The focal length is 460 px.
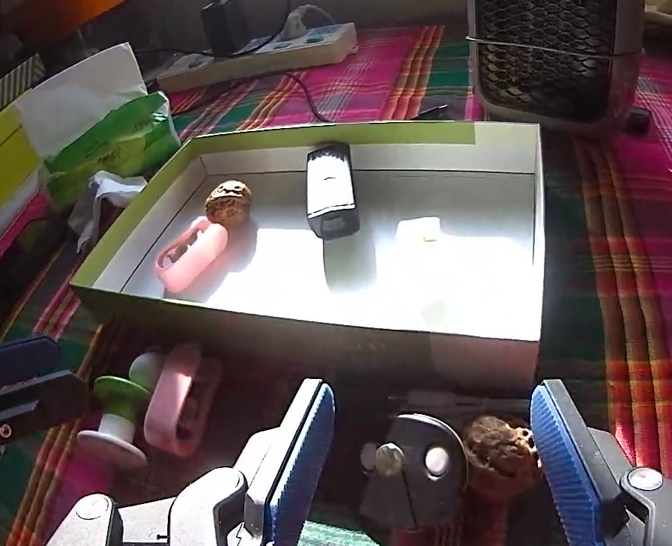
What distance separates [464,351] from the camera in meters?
0.15

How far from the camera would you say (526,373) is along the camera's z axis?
0.499 feet

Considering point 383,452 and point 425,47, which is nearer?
point 383,452

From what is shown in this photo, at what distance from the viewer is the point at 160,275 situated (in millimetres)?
246

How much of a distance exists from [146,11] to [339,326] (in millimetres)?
730

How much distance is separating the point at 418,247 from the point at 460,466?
0.10 meters

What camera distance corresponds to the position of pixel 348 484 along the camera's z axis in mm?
159

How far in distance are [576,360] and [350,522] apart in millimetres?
110

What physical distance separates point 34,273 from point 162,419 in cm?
24.6

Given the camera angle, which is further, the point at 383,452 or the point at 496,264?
the point at 496,264

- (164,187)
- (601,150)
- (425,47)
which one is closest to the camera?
(601,150)

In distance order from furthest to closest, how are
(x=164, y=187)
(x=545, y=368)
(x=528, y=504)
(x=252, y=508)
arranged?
1. (x=164, y=187)
2. (x=545, y=368)
3. (x=528, y=504)
4. (x=252, y=508)

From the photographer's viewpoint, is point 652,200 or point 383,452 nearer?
point 383,452

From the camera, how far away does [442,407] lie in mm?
155

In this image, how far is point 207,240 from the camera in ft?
0.85

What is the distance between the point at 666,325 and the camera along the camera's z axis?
16.3 cm

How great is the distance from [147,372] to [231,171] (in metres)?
0.18

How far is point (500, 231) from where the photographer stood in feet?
0.74

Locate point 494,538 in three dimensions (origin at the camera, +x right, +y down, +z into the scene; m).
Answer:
(0.049, 0.091, 0.131)

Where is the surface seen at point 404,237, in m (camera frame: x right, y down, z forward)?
(0.031, -0.016, 0.207)

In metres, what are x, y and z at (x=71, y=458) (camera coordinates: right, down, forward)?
(-0.141, 0.092, 0.197)

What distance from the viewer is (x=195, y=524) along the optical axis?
0.229ft

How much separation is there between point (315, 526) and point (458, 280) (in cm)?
12.6
